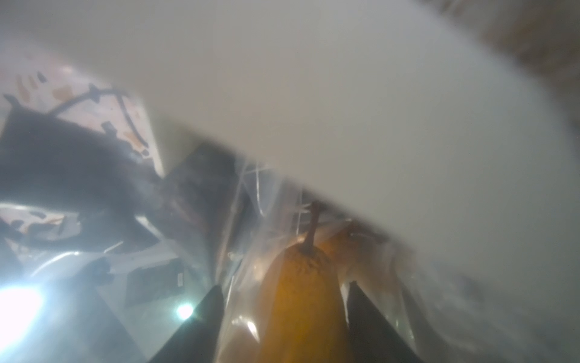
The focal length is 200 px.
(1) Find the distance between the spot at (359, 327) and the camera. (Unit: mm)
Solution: 75 mm
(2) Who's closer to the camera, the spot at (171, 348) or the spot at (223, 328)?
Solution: the spot at (171, 348)
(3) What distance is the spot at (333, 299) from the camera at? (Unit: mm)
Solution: 74 mm
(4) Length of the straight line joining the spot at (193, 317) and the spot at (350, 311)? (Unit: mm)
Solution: 61 mm
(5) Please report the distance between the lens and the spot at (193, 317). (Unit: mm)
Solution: 73 mm
